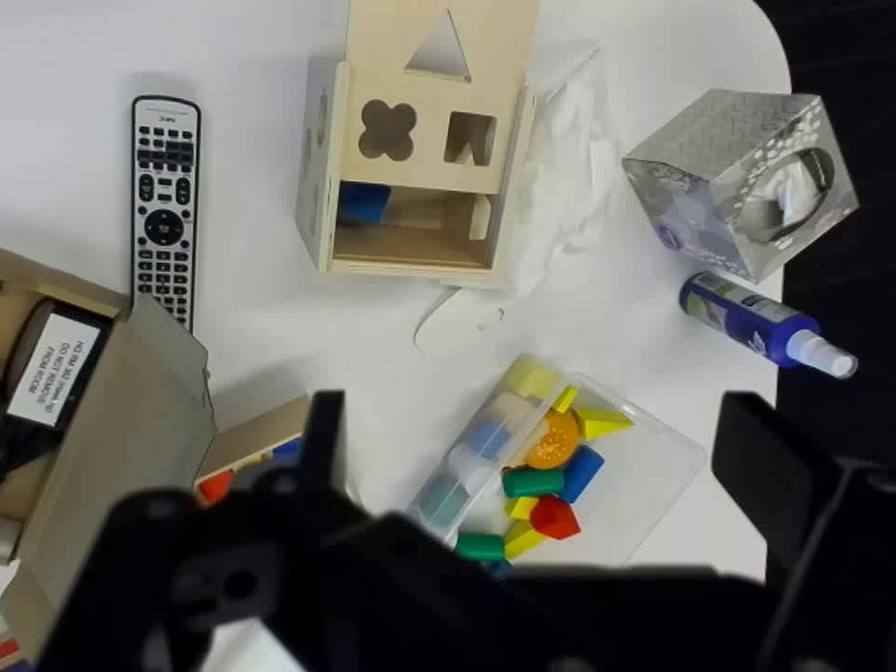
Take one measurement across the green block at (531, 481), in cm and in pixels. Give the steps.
True size ≈ 6.7 cm
Edges: (503, 483), (563, 480)
Size in the image = √((563 - 503)² + (483 - 480)²) = 60 px
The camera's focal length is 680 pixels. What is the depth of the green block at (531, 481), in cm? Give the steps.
Depth = focal length · true size / size in the image = 680 · 6.7 / 60 = 75.9 cm
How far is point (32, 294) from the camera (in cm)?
55.8
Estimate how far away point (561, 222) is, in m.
0.614
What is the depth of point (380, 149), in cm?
48.2
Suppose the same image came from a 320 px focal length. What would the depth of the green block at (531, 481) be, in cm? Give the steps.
Depth = focal length · true size / size in the image = 320 · 6.7 / 60 = 35.7 cm
